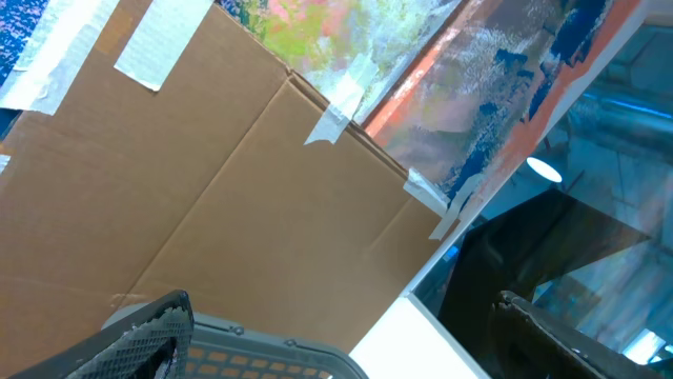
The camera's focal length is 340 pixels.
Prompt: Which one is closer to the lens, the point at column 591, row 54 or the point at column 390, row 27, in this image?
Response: point at column 390, row 27

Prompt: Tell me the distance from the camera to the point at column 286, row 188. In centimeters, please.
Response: 55.5

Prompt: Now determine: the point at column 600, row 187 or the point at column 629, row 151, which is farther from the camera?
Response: point at column 600, row 187

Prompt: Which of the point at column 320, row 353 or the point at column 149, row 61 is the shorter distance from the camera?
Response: point at column 149, row 61

